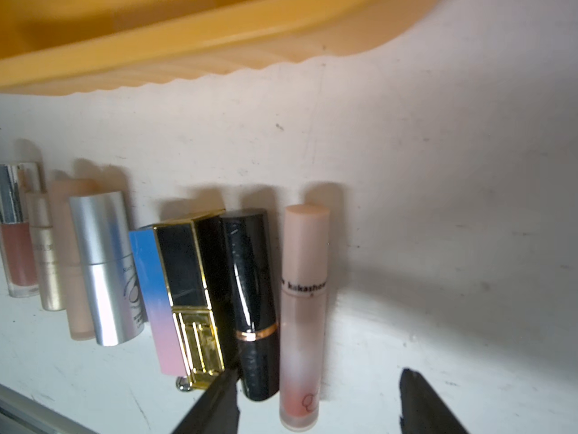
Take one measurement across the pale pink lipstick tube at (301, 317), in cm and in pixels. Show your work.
Physical size ~ 1.8 cm
Edges: (281, 317), (324, 318)
Size in the image = sqrt((324 - 281)**2 + (318 - 317)**2) = 43 px
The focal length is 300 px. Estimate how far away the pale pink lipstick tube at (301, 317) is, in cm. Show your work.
Depth = focal length * physical size / size in the image = 300 * 1.8 / 43 = 12.6 cm
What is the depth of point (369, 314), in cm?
12.9
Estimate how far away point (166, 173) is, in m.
0.150
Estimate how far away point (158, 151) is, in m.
0.149
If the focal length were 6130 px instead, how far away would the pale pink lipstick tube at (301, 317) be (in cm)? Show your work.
Depth = focal length * physical size / size in the image = 6130 * 1.8 / 43 = 256.6 cm
